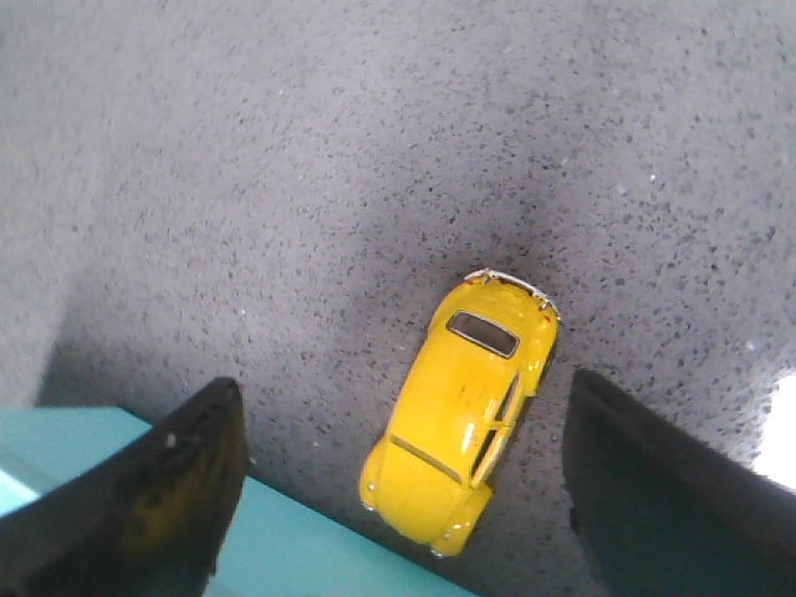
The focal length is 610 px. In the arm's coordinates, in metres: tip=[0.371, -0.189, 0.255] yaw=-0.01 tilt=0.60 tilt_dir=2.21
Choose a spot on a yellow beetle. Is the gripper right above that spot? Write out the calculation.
Yellow beetle: at (481, 360)
Going straight down, the gripper lands at: (502, 404)
Error right in the image ~ -0.007 m
Error up in the image ~ 0.015 m
Image right, in the arm's axes = (cos(yaw), sin(yaw)) = (cos(-0.01), sin(-0.01)) = (1.000, -0.010)
Image up, in the arm's axes = (-sin(yaw), cos(yaw)) = (0.010, 1.000)
Move = error right * image right + error up * image up = -0.007 * (1.000, -0.010) + 0.015 * (0.010, 1.000) = (-0.007, 0.015) m
Target = tip + move = (0.371, -0.189) + (-0.007, 0.015) = (0.364, -0.174) m
Distance to move = sqrt((-0.007)**2 + 0.015**2) = 0.017 m
Lined up (within 0.02 m)? 0.017 < 0.02, so yes
